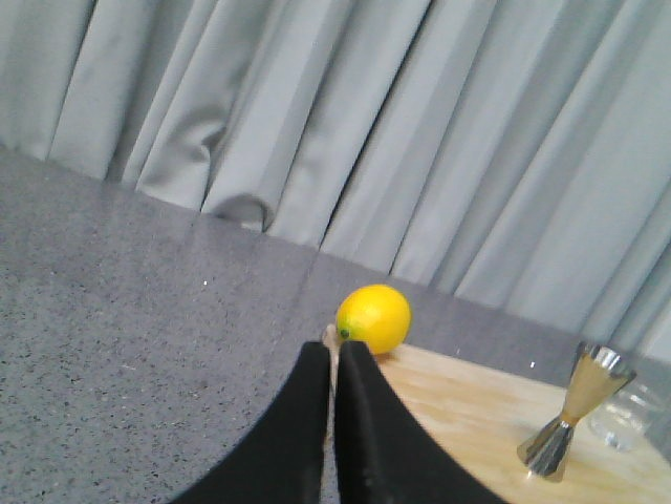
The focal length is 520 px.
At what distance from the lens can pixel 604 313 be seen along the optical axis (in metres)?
0.90

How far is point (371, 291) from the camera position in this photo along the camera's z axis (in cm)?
49.4

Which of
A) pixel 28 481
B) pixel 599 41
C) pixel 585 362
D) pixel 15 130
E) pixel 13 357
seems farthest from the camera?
pixel 599 41

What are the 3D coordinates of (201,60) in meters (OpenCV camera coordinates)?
(-0.165, -0.209, 0.639)

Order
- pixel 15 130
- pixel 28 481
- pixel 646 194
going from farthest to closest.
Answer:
pixel 646 194, pixel 15 130, pixel 28 481

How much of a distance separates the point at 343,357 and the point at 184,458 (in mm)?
279

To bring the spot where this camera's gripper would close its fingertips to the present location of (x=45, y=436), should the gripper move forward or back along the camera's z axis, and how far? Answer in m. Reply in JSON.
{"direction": "forward", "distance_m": 0.192}

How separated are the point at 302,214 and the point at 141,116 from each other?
0.25 metres

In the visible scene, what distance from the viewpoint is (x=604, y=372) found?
404 millimetres

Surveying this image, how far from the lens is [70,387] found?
1.147 ft

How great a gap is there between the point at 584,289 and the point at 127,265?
0.71 metres

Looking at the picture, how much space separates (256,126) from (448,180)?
0.960ft

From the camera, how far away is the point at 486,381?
56.5cm

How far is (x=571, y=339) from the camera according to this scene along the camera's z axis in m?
0.86

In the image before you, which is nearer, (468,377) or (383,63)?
(468,377)

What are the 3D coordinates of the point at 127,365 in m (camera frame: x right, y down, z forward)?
(-0.157, 0.101, 0.391)

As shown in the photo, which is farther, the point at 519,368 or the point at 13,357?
the point at 519,368

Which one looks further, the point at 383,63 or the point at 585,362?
the point at 383,63

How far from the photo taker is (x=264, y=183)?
0.71m

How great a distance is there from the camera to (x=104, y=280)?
481 mm

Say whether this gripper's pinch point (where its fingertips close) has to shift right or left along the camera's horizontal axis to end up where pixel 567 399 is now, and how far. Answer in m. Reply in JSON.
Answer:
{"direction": "right", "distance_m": 0.192}

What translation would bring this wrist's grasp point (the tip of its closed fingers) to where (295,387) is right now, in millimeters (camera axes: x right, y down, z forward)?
(-7, -6, -26)

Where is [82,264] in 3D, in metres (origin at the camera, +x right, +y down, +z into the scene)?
(-0.240, 0.031, 0.492)

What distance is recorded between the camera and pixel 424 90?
27.31 inches

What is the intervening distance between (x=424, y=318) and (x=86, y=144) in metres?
0.50

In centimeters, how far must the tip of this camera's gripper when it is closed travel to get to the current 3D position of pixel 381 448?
4.3

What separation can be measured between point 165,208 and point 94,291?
24.4 cm
